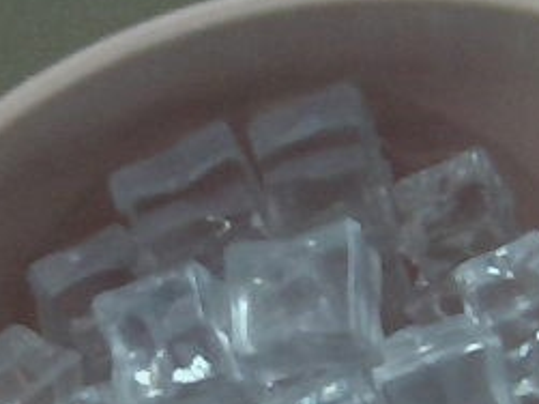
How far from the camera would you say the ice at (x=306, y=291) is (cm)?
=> 17.3 cm.
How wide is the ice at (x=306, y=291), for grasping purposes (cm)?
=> 2.8 cm.
